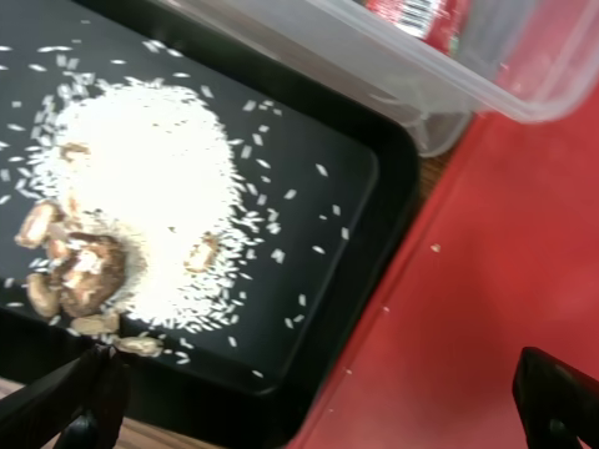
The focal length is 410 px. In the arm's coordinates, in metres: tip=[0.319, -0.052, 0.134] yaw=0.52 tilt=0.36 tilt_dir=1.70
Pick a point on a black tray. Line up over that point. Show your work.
Black tray: pixel (202, 398)
Going straight down, the gripper lands at: (285, 252)
Gap right in the picture ≈ -0.048 m
Gap up in the picture ≈ -0.083 m
Picture right, in the arm's axes = (cos(yaw), sin(yaw)) = (cos(0.52), sin(0.52)) = (0.868, 0.497)
Picture up, in the arm's axes = (-sin(yaw), cos(yaw)) = (-0.497, 0.868)
Move = gap right · picture right + gap up · picture up = -0.048 · (0.868, 0.497) + (-0.083) · (-0.497, 0.868) = (0.000, -0.096) m
New position = tip + move = (0.319, -0.052) + (0.000, -0.096) = (0.319, -0.148) m
Length of the move = √(0.000² + (-0.096)²) = 0.096 m
Lined up to begin with (within 0.02 m)? 0.096 ≥ 0.02, so no
